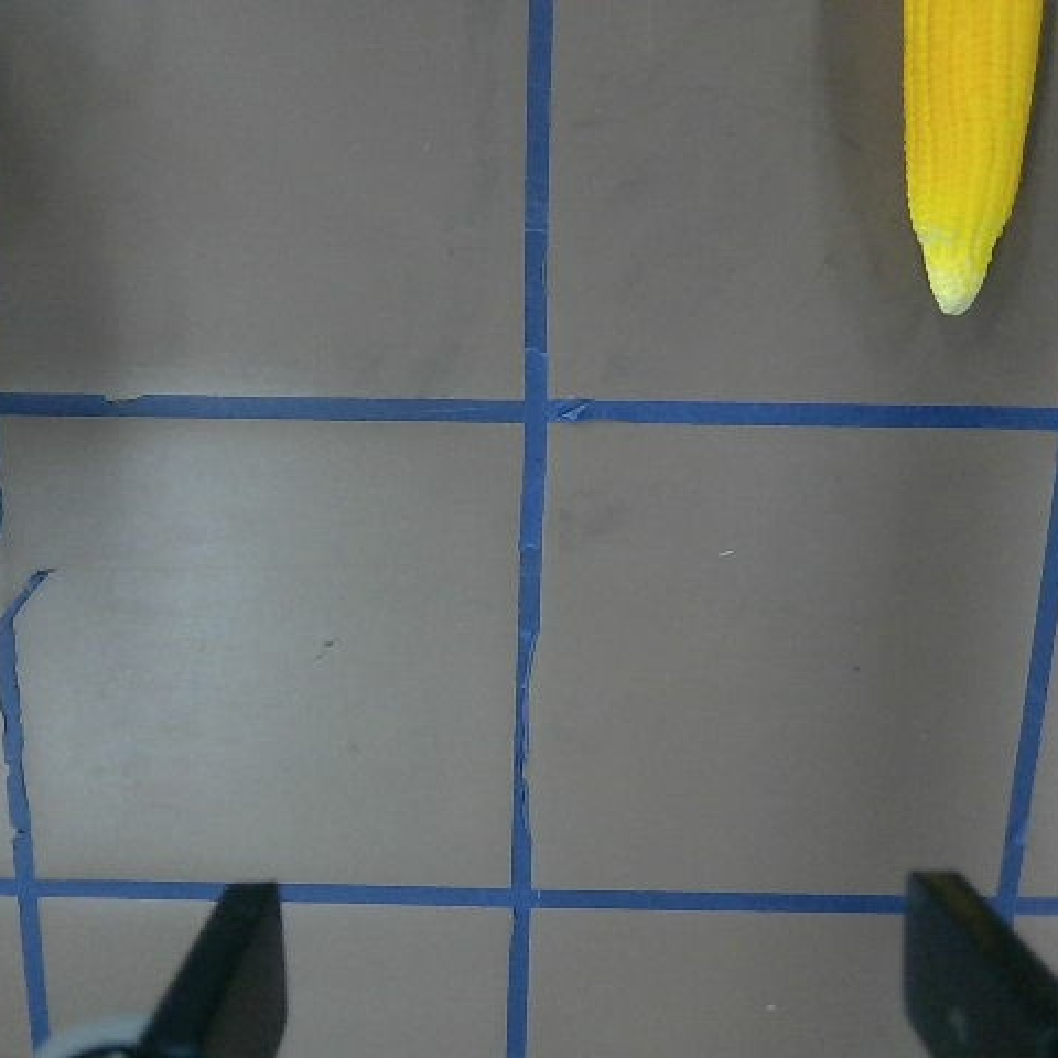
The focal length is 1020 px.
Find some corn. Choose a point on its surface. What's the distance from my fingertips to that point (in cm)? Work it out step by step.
Where the fingertips would meet: at (588, 901), depth ~ 16.0 cm
Corn: at (970, 49), depth ~ 37.7 cm
Ahead = object depth - fingertip depth = 37.7 - 16.0 = 21.7 cm
Right of the fingertips ~ 15.8 cm
Down from the fingertips ~ -23.6 cm
Distance = sqrt(ahead**2 + right**2 + down**2) = sqrt(21.7**2 + 15.8**2 + (-23.6)**2) = 35.7 cm
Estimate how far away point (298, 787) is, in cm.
49.2
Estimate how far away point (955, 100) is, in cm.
38.4
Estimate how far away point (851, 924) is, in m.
0.505
